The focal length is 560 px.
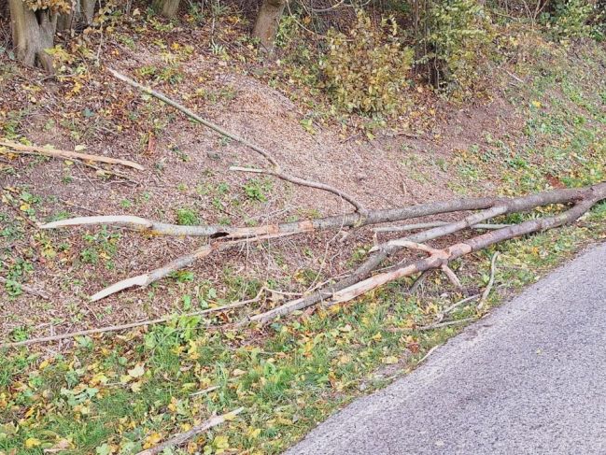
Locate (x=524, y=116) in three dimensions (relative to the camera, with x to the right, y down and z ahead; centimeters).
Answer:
(416, -209, 1059)

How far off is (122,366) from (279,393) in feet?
4.08

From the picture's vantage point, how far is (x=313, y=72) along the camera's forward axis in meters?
8.52

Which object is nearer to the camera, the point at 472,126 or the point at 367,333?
the point at 367,333

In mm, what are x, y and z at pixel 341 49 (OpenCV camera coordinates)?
(548, -2539, 8055)

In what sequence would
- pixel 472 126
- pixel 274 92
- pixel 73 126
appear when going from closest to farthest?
pixel 73 126
pixel 274 92
pixel 472 126

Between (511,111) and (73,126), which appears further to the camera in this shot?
(511,111)

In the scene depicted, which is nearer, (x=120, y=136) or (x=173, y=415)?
(x=173, y=415)

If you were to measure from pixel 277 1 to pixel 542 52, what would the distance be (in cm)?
698

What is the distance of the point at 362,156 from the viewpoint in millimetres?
7712

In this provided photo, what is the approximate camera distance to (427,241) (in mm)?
6071

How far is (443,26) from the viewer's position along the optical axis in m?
8.94

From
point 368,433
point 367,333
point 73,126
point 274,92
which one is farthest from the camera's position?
point 274,92

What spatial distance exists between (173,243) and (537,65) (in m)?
9.95

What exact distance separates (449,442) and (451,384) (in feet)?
1.98

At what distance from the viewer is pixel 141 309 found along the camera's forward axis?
467 centimetres

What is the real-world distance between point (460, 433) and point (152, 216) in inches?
136

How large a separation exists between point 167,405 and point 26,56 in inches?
175

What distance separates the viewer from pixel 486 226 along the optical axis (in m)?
6.35

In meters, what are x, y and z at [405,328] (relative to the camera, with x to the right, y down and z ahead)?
(0.84, 0.83, 4.63)

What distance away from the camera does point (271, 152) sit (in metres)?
6.86

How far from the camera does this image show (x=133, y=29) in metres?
7.47

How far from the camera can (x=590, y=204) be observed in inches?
294
